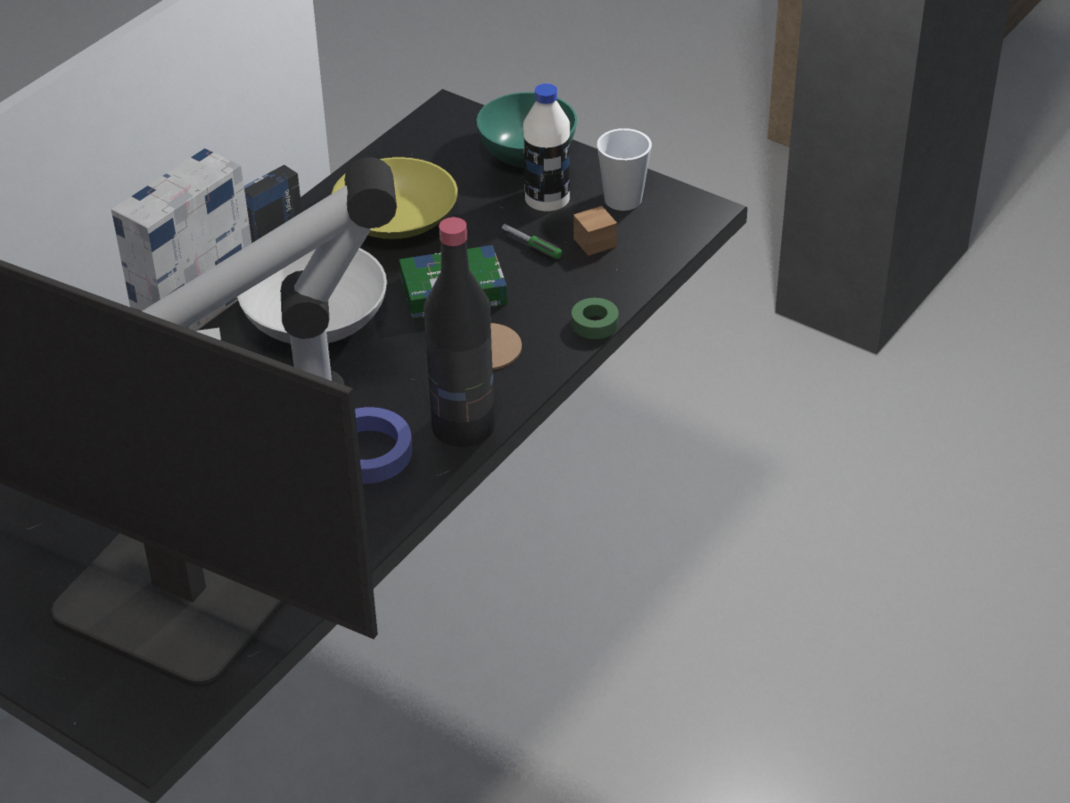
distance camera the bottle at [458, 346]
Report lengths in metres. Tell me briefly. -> It's about 2.24 m away.
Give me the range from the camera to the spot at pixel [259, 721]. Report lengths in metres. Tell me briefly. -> Somewhere near 3.03 m.
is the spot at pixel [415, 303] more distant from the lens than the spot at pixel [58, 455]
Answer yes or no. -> Yes.
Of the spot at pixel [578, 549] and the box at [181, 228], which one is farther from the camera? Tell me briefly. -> The spot at pixel [578, 549] sits farther back.
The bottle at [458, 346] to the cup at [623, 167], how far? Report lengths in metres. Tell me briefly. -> The distance is about 0.51 m.
